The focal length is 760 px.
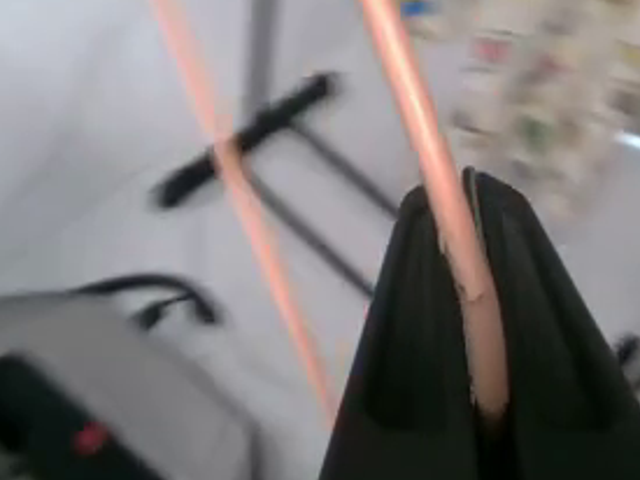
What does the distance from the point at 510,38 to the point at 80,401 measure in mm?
583

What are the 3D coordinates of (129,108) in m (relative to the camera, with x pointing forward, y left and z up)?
(1.305, 0.319, 0.224)

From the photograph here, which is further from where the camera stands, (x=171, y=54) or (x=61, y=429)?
(x=171, y=54)

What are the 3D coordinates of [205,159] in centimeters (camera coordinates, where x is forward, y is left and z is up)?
(125.9, 18.4, 13.3)

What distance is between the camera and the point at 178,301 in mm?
1162

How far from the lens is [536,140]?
2.703 feet

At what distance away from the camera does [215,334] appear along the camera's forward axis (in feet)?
3.773

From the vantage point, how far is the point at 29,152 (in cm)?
123.7

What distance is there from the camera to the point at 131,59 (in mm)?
1349

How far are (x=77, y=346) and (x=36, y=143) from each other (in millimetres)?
506

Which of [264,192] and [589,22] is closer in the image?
[589,22]

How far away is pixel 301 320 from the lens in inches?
46.15

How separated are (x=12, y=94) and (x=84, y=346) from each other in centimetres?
59.9

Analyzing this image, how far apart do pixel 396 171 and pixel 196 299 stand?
0.413 meters

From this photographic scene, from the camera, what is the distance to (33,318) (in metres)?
0.873

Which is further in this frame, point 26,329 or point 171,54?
point 171,54

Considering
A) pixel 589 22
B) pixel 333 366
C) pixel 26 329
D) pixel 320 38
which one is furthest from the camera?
pixel 320 38

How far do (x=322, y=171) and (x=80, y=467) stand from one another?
0.653 m

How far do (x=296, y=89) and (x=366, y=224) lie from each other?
28.0 centimetres

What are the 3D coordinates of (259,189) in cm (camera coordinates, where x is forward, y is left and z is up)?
(127.2, 9.7, 8.4)

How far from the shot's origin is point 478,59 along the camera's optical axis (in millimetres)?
675

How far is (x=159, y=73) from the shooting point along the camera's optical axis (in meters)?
1.347

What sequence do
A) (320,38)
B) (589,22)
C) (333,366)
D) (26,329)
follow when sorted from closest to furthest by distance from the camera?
(589,22), (26,329), (333,366), (320,38)
